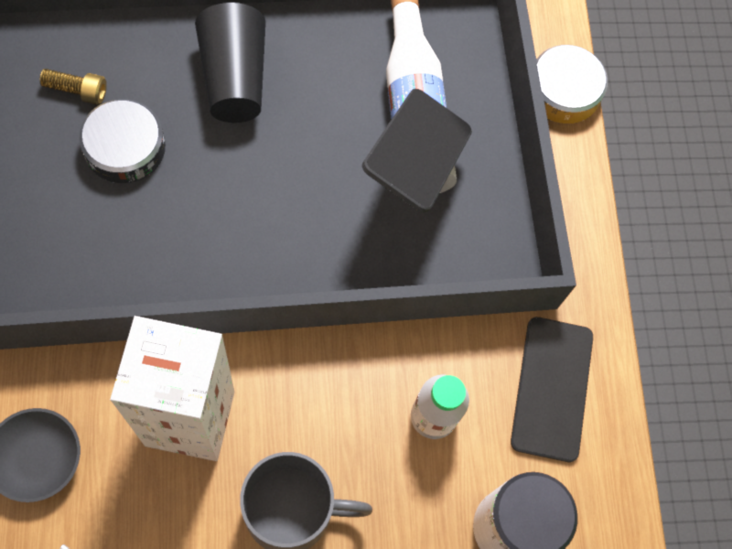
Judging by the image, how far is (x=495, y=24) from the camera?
1.156m

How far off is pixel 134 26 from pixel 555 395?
0.612 m

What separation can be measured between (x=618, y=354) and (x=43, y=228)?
1.989 ft

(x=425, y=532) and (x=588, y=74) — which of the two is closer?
(x=425, y=532)

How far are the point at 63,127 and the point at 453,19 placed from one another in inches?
17.82

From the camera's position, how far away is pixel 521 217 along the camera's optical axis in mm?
1075

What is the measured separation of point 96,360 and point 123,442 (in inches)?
3.42

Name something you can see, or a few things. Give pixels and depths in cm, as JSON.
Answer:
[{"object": "bottle", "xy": [439, 406], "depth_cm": 90.2}, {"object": "can", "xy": [526, 514], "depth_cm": 86.1}]

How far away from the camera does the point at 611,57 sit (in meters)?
2.180

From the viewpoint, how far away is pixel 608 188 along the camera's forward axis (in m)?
1.097

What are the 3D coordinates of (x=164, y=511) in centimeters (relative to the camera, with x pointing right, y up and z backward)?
(-19.0, -22.3, -94.7)

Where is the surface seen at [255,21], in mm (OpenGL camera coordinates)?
(-117, 268, -1062)

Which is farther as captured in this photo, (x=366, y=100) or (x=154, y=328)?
(x=366, y=100)

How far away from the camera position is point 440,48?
1.140 metres

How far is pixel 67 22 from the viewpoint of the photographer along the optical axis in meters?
1.118

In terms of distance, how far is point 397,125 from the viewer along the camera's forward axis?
0.987 meters

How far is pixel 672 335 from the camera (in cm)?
196.9

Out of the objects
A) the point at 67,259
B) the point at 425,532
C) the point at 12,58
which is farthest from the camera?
the point at 12,58
